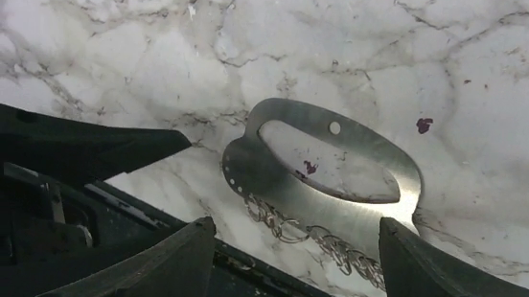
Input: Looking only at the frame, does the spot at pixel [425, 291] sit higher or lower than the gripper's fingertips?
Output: lower
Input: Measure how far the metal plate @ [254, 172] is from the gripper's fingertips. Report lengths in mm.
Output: approximately 129 millimeters
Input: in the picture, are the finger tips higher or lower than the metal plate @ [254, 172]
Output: lower
